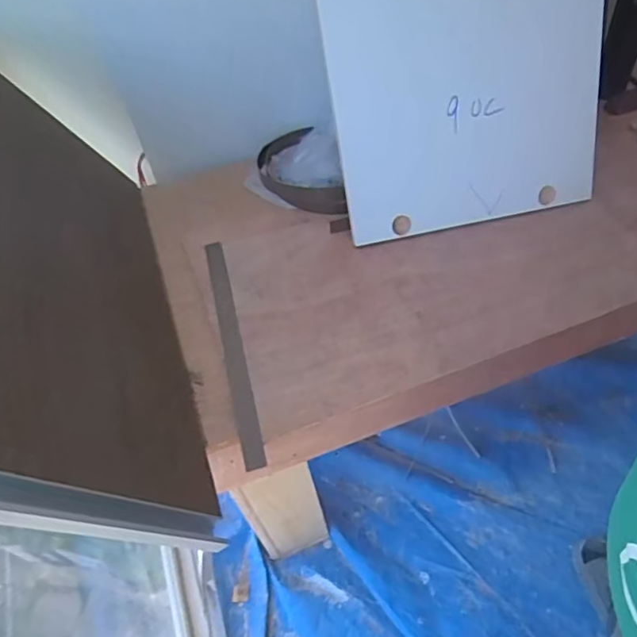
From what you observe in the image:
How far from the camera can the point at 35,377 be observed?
62.8 cm

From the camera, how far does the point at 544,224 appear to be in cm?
99.7

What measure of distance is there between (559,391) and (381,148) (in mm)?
887

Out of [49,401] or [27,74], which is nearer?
[49,401]

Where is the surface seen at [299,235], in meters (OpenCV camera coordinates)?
(-0.026, -0.144, 1.036)

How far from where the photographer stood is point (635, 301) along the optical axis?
86.8 cm

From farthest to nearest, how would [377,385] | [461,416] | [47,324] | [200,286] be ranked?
[461,416]
[200,286]
[377,385]
[47,324]

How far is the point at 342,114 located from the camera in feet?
3.18

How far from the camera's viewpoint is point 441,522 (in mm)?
1305

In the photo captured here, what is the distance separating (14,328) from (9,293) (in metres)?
0.05

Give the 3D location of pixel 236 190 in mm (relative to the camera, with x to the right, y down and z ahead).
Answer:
(-148, -243, 1148)

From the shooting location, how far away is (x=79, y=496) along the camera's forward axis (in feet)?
1.87

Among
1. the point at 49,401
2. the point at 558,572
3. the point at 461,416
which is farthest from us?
the point at 461,416

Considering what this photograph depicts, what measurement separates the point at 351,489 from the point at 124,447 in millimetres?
835

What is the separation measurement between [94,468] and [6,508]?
111 millimetres

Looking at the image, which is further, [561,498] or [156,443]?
[561,498]

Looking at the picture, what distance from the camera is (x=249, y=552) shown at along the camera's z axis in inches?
51.93

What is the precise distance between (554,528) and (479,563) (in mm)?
202

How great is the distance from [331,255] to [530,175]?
15.78 inches

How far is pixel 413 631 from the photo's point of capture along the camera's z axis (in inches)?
45.63

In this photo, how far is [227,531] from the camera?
1.30m

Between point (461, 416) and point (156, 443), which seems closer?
point (156, 443)

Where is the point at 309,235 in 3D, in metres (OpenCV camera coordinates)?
(-0.007, -0.145, 1.034)
